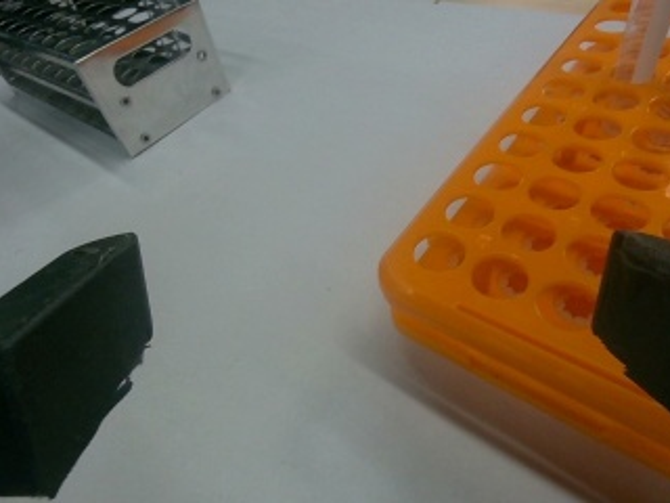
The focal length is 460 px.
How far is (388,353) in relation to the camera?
0.192m

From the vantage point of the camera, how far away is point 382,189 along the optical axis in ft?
0.856

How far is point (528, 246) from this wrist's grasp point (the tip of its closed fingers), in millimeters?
74

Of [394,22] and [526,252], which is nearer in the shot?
[526,252]

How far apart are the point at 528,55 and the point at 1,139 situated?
0.445m

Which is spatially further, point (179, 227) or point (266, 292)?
point (179, 227)

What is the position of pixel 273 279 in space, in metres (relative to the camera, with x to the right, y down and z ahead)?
(-0.031, 0.014, 0.232)

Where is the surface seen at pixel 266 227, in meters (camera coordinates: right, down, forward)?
(-0.038, -0.014, 0.259)

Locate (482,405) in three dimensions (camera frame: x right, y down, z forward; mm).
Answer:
(55, 58, 169)

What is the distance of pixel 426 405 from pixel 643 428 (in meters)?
0.073

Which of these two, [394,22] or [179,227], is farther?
[394,22]

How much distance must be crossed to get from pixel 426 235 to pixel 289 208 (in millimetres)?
118

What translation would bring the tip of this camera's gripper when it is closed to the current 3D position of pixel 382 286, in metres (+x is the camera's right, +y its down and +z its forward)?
(0.007, 0.006, 0.049)

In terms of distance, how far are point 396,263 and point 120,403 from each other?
13.9cm

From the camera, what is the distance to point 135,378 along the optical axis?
20.8 cm

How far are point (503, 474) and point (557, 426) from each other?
26 millimetres

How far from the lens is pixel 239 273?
23.9 cm

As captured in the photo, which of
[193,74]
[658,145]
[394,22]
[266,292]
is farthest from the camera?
[394,22]

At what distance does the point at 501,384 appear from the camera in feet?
0.510

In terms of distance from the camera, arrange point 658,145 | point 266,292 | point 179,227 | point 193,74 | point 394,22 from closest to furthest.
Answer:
1. point 658,145
2. point 266,292
3. point 179,227
4. point 193,74
5. point 394,22

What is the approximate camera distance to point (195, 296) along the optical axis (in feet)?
0.771

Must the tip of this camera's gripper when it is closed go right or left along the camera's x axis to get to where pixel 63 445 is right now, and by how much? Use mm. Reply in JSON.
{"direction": "left", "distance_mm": 48}

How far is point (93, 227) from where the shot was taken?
0.957ft

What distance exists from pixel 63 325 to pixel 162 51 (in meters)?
0.319

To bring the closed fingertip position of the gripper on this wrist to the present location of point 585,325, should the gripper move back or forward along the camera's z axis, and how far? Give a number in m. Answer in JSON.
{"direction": "forward", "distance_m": 0.020}

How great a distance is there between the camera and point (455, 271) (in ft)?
0.501

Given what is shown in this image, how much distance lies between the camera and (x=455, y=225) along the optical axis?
16.6 centimetres
